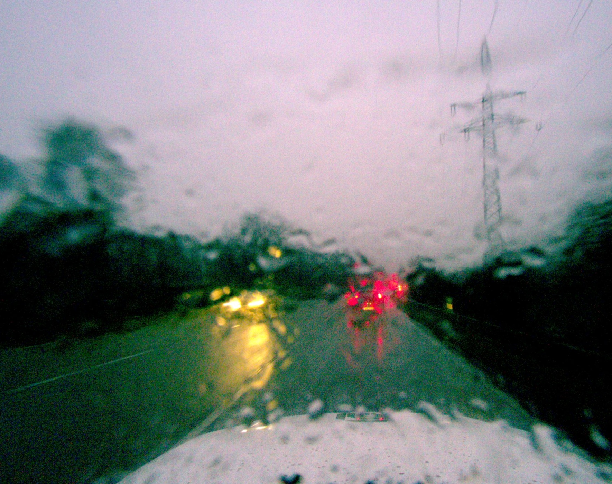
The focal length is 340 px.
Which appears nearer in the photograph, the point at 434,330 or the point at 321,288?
the point at 434,330

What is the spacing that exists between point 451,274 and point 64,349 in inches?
943

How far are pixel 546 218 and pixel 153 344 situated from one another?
520 inches

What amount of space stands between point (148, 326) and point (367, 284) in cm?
959

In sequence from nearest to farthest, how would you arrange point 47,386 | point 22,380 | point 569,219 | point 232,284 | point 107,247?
1. point 47,386
2. point 22,380
3. point 569,219
4. point 107,247
5. point 232,284

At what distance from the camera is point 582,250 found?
8364mm

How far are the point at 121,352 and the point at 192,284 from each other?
40.1ft

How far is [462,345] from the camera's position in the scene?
767 centimetres

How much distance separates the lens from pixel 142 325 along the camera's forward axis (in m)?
15.0

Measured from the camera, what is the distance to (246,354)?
7984 mm

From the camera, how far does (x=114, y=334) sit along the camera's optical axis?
13.3 meters

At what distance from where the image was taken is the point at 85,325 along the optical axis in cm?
1381

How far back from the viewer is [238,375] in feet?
19.6

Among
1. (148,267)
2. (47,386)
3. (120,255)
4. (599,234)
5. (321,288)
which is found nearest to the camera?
(47,386)

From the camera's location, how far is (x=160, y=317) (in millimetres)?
17965

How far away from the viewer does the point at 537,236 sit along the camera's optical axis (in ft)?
36.0

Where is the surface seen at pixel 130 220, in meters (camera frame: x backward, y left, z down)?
(-19.04, 8.68, -0.88)

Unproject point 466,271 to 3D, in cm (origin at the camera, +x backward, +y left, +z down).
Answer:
(-1859, -957, 171)

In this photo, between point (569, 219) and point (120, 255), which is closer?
point (569, 219)

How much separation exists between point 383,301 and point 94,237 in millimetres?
14640

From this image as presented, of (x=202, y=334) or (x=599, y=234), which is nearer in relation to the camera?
(x=599, y=234)

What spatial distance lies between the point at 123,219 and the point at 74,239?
7.27ft

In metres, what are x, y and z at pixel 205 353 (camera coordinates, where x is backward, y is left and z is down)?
(-8.12, 2.31, 2.65)
